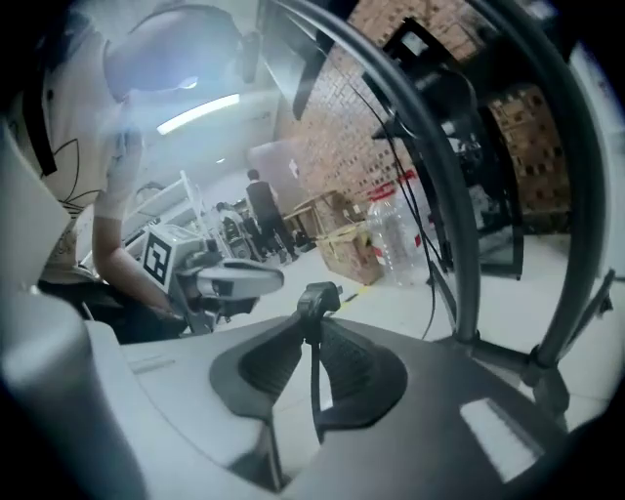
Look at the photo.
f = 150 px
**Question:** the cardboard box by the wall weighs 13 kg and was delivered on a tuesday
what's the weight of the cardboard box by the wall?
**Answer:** 13 kg

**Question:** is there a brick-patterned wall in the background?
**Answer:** yes, there is

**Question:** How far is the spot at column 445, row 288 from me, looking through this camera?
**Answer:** Around 38.2 centimetres

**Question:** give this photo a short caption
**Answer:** fisheye view of a busy workshop

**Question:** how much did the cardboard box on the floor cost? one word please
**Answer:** unknown

